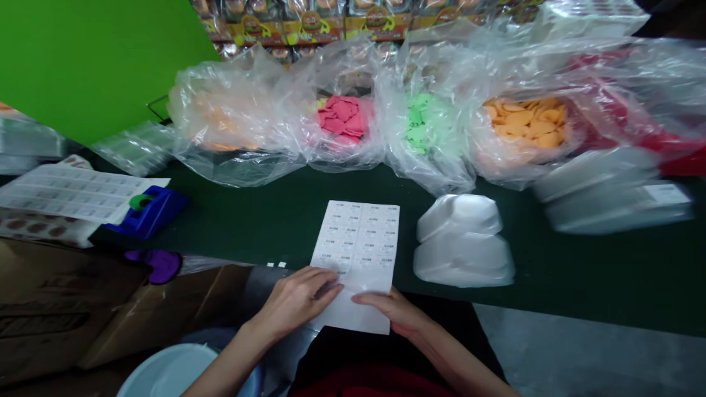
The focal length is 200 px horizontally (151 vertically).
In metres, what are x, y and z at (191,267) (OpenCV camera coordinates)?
(-0.524, 0.295, 0.593)

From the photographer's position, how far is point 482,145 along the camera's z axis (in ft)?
1.537

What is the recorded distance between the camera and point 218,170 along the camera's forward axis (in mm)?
548

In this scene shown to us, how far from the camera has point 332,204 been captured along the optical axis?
18.56 inches

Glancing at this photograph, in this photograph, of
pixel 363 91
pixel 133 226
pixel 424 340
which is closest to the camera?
pixel 424 340

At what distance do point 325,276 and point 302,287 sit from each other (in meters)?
0.050

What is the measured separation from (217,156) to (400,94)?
0.549 m

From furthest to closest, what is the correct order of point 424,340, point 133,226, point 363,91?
1. point 363,91
2. point 133,226
3. point 424,340

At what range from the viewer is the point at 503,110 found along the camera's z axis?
63.9cm

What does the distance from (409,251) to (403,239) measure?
32mm

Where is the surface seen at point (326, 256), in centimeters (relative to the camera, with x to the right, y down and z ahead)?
(-5.4, 15.8, 39.3)

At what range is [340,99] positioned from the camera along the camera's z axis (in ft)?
2.074

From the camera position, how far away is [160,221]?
42.5cm

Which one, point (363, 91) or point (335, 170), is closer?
point (335, 170)

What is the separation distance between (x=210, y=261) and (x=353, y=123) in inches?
29.13

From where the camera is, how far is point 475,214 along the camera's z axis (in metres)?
0.302

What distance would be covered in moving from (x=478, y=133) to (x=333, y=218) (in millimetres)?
401

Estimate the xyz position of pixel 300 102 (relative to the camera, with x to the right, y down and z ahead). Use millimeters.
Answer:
(-144, -340, 565)

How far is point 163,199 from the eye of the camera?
42.5 cm

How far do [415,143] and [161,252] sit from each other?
879 mm

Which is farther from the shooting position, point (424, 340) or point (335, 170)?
point (335, 170)

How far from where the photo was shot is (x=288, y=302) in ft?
0.852
